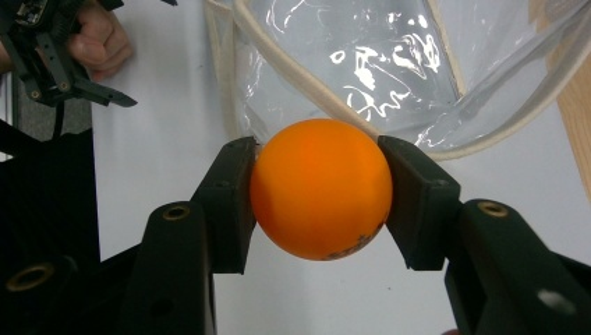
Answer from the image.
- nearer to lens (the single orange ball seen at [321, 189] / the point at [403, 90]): the single orange ball seen at [321, 189]
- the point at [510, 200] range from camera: 11.7 inches
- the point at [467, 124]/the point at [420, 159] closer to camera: the point at [420, 159]
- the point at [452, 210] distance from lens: 3.1 inches
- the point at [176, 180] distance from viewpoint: 12.8 inches
